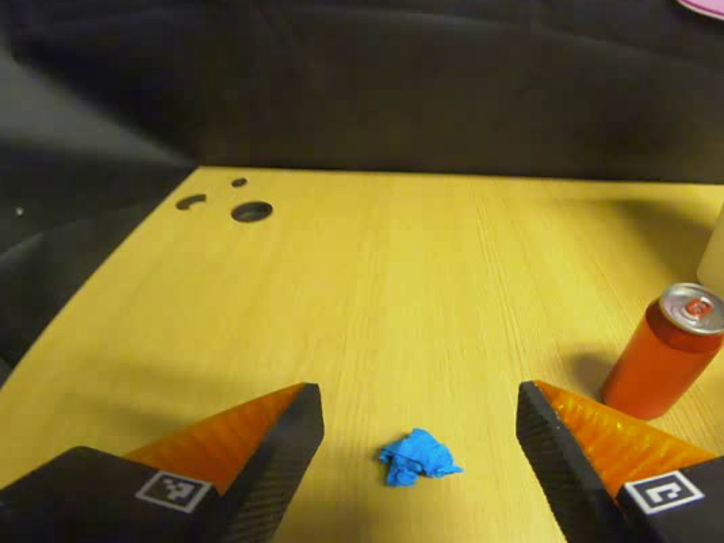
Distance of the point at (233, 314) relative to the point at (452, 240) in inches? 9.7
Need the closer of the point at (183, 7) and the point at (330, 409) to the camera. point at (330, 409)
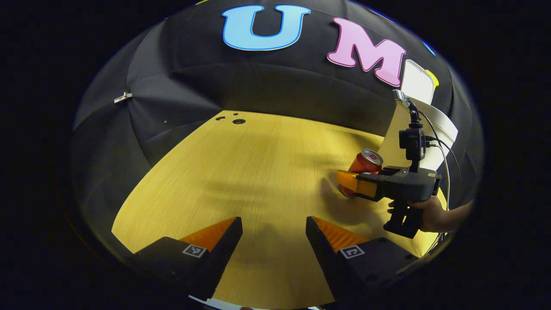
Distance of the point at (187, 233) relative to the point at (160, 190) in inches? 5.4
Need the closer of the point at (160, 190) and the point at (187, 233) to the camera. point at (187, 233)
